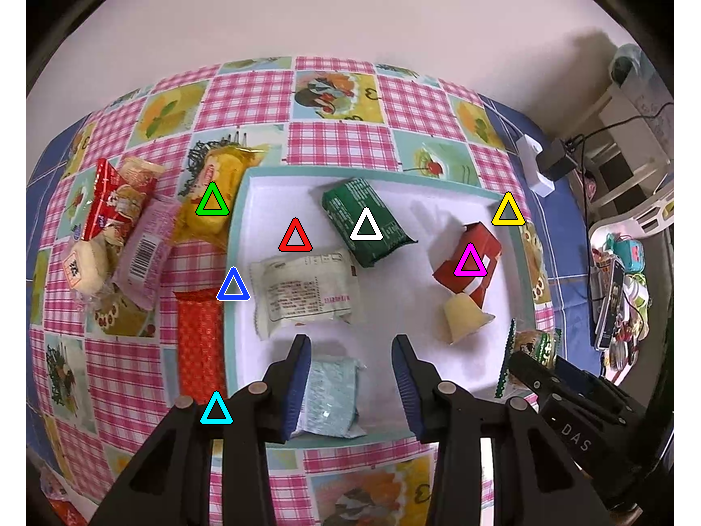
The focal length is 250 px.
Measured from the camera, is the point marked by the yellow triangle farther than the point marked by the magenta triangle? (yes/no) Yes.
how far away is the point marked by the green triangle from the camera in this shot 17.1 centimetres.
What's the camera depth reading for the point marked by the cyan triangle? 6.5 centimetres.
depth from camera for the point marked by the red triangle 21.6 centimetres.
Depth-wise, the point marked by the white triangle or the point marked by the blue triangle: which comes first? The point marked by the blue triangle.
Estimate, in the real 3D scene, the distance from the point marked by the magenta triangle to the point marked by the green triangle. 23.2 centimetres.
